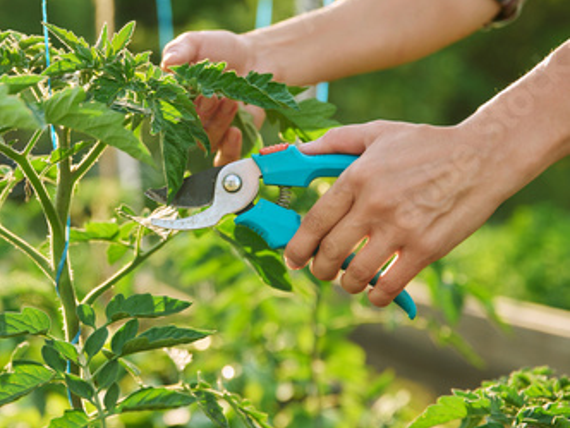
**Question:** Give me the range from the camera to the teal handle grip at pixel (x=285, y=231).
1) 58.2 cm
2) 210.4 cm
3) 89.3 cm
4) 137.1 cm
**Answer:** 3)

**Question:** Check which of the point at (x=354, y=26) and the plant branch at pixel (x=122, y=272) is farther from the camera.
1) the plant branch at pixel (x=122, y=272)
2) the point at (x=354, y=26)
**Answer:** 2)

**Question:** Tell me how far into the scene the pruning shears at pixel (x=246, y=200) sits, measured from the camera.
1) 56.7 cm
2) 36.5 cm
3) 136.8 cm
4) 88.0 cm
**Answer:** 4)

